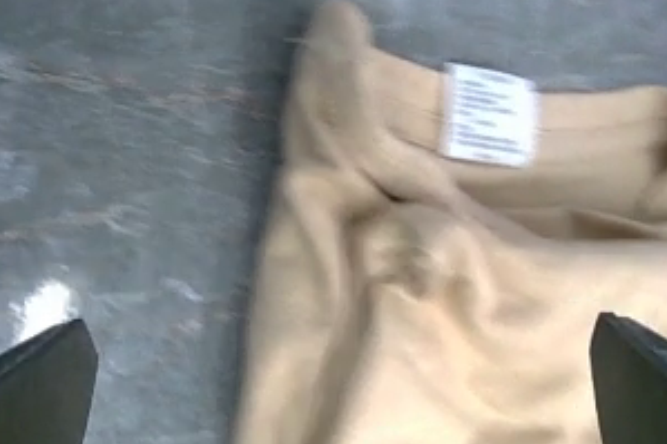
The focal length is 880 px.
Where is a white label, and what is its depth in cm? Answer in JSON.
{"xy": [491, 110], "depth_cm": 29.0}
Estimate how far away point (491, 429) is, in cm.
28.0
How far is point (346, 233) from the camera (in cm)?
24.0
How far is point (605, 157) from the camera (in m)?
0.33
